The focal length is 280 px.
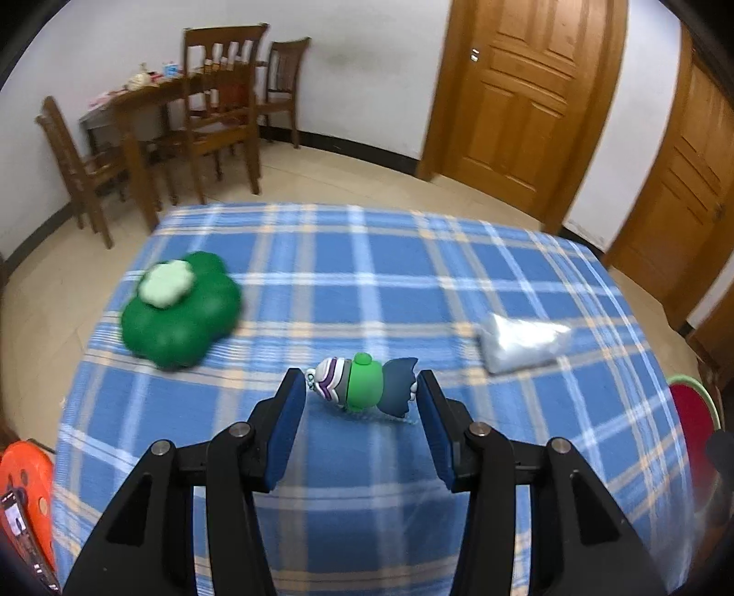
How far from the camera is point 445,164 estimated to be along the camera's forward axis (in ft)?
5.664

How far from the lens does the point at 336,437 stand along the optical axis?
0.136 m

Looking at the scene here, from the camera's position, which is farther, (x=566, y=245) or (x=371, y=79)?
(x=371, y=79)

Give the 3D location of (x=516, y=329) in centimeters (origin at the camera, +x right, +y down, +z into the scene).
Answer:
(9.9, 1.7, 16.3)

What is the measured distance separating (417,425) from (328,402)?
51 mm

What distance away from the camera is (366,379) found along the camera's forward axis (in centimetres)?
11.4

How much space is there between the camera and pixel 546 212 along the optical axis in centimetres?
147.7

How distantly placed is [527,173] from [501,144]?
0.820 ft

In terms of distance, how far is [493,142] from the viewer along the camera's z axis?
1.447m

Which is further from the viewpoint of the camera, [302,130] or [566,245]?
[302,130]

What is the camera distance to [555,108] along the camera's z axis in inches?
41.95

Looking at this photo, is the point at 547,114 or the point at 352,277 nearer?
the point at 352,277

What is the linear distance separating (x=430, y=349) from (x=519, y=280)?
131 mm

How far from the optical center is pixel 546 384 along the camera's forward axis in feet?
0.543

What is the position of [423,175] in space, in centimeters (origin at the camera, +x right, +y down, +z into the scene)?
(38.5, -82.9, 166.9)

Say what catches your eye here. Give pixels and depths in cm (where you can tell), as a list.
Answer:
- clear plastic bag [523,341]
- blue plaid tablecloth [367,284]: 21.2 cm

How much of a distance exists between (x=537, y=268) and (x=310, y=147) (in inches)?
83.83

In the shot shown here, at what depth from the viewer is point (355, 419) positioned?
0.471 feet
